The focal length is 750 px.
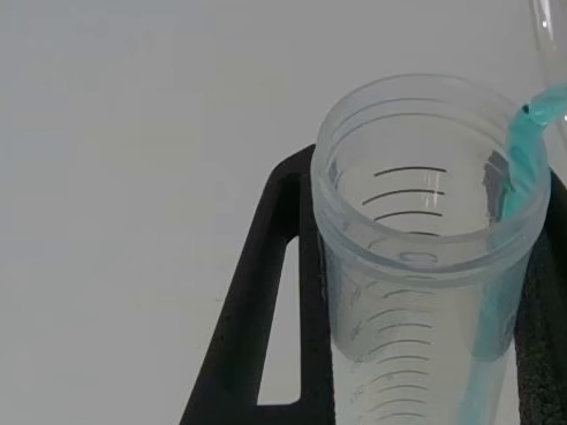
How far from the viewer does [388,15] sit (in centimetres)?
38.6

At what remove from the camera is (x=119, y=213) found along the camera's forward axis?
374 millimetres

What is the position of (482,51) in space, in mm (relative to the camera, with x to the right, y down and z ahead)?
(104, -84, 379)

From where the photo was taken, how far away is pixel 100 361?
360mm

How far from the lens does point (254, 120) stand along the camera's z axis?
37.9cm

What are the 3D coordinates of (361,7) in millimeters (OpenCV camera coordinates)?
(42, -108, 387)

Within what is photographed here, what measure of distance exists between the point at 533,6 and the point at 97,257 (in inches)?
10.13

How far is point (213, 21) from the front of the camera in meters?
0.39

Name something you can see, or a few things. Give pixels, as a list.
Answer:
- tipped test tube (426,276)

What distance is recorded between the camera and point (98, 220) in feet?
1.23

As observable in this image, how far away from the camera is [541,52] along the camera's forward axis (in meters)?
0.38

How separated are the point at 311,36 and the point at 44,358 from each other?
20.6 centimetres

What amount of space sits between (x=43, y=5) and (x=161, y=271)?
0.15 metres

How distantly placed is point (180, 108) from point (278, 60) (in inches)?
2.19

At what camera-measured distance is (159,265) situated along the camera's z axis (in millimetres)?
368
